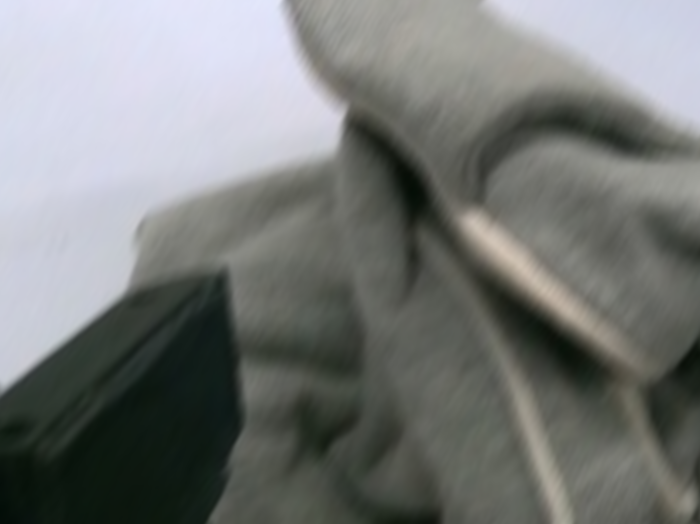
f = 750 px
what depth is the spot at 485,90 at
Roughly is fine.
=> 8 cm.
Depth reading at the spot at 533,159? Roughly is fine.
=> 8 cm.
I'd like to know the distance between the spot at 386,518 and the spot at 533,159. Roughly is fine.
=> 7 cm.
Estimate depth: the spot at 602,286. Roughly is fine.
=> 8 cm.
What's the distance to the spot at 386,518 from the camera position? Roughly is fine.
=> 12 cm.
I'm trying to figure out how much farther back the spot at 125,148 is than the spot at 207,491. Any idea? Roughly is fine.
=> 17 cm.
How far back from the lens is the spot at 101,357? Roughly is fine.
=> 8 cm.
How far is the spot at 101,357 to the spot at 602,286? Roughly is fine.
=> 5 cm.
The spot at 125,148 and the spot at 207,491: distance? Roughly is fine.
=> 19 cm.
